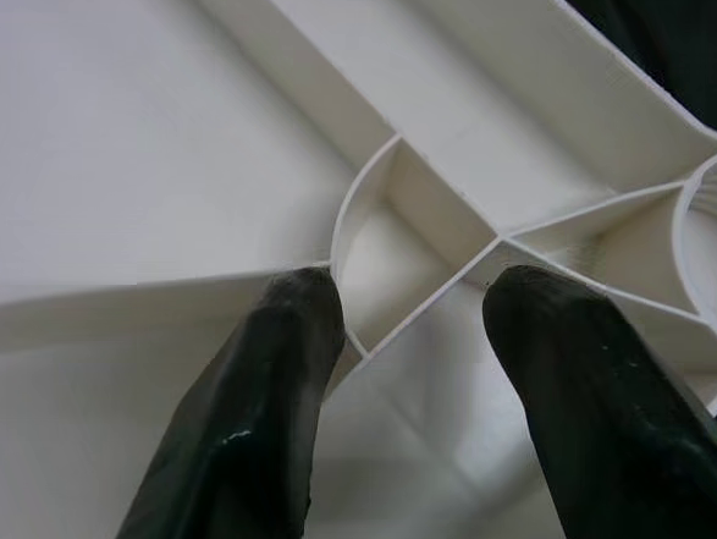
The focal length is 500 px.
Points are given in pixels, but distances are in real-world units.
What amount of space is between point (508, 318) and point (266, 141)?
8.6cm

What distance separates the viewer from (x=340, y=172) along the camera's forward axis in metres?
0.14

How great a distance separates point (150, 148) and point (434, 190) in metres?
0.08

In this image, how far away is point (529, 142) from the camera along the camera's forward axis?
0.15m

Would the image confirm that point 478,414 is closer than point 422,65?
Yes

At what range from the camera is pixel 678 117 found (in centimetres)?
11.6

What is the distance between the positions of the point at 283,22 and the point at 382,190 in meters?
0.06

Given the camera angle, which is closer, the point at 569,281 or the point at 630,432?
the point at 630,432

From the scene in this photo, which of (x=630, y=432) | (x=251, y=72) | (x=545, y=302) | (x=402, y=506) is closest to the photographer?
(x=630, y=432)

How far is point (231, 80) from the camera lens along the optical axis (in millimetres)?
145

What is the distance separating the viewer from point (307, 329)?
0.07m

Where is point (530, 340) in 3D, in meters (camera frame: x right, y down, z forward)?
(0.027, 0.011, 0.077)

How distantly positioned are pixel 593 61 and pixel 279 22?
87mm

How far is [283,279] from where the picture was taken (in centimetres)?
9.0

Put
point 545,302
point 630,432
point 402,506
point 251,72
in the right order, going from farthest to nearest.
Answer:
1. point 251,72
2. point 402,506
3. point 545,302
4. point 630,432

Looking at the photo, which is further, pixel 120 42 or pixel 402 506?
pixel 120 42

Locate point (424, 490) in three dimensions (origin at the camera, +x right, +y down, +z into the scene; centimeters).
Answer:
(1.5, 4.9, 10.9)

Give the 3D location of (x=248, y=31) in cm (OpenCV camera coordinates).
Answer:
(-3.2, -7.0, 14.4)

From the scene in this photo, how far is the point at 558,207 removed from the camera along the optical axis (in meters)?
0.14

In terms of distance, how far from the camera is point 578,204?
137mm

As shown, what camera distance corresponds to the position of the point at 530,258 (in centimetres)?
11.3

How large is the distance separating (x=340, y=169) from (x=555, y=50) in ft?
0.23
